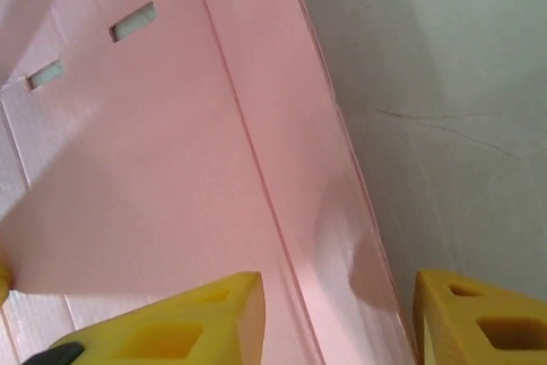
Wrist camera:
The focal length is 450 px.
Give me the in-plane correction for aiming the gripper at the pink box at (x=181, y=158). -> You'd go 0.04 m left and 0.01 m up.
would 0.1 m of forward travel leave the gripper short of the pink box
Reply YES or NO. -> NO.
